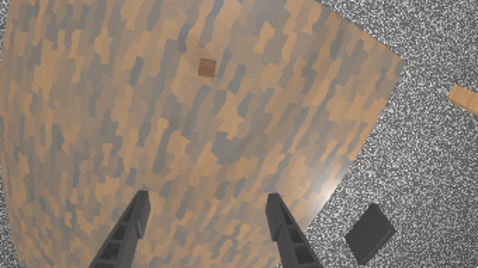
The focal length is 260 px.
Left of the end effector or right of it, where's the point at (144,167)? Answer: left
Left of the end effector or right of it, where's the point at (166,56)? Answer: left
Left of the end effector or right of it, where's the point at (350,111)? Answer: right
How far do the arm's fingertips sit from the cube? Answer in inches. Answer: 11.4
